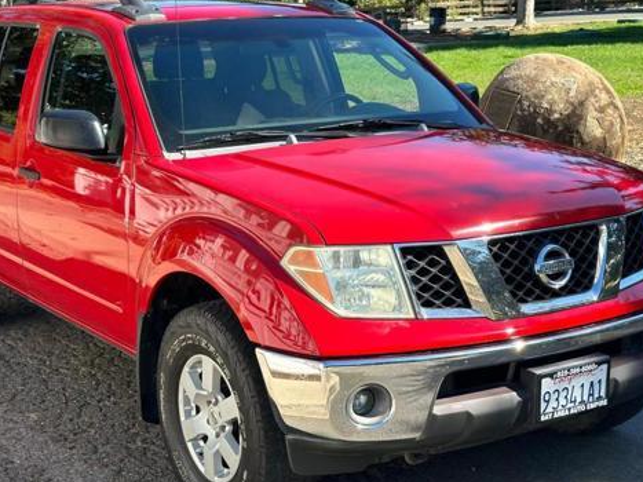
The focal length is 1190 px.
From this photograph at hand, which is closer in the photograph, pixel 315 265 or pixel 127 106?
pixel 315 265

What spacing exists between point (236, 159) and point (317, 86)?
0.98 meters

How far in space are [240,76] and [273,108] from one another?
21 centimetres

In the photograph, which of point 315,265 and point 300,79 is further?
point 300,79

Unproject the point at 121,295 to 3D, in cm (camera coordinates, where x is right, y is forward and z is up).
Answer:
(-84, 498, -23)

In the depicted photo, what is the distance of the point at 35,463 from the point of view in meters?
5.19

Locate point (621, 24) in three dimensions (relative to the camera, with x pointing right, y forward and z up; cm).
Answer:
(958, 3816, 692)

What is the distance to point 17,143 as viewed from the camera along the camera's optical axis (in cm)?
580

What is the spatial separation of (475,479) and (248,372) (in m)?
1.33

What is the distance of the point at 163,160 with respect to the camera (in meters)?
4.77

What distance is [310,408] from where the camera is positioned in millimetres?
3935

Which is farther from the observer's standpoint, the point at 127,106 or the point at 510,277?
the point at 127,106

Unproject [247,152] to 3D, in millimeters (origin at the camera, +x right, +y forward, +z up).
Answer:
(-303, 4849, 362)

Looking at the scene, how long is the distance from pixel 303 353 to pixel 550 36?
103 ft

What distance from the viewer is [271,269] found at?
4.04 metres

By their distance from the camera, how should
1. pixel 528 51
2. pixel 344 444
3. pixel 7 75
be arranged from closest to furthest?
pixel 344 444 → pixel 7 75 → pixel 528 51

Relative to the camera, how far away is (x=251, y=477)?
4.19 m

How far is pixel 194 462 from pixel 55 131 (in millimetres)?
1533

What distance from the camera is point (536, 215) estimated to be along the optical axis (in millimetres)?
4196

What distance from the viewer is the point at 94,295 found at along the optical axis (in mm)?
5219

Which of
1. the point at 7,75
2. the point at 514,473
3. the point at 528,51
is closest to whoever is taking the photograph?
the point at 514,473

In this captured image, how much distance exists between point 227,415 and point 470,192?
3.93 ft

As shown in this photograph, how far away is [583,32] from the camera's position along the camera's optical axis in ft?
111
